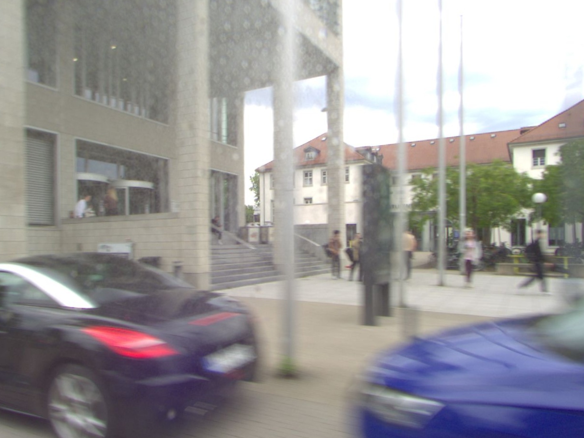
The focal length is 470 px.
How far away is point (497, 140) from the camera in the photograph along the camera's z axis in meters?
71.1

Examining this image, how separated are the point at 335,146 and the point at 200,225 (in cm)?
1139

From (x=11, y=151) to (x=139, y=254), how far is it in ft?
19.2

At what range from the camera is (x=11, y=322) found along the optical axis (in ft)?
11.3

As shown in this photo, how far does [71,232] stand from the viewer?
14.1 m

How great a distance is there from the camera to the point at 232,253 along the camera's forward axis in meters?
17.0

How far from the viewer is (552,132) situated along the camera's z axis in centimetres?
5304

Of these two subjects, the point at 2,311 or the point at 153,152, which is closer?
the point at 2,311

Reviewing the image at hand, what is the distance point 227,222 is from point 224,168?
9.48 ft

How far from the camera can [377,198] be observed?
7.88m

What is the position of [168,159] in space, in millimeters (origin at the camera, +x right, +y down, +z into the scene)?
(-5122, -2373, 19116)

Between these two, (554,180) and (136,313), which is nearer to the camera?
(136,313)

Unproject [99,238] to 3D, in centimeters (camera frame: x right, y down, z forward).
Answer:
(-573, 55, 1349)

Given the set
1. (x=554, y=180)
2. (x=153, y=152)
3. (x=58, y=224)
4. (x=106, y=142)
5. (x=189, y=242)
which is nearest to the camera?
(x=189, y=242)

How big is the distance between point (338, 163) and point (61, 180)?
478 inches

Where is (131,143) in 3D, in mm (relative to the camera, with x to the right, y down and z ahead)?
(-6017, -2720, 17273)

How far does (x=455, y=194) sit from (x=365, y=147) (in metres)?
43.9

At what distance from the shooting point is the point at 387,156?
250 ft

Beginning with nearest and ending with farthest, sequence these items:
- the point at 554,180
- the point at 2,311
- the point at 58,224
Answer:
the point at 2,311
the point at 58,224
the point at 554,180

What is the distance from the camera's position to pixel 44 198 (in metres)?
14.1

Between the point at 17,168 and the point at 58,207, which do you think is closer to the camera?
the point at 17,168

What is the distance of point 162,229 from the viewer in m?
12.5

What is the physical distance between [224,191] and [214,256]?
930 centimetres
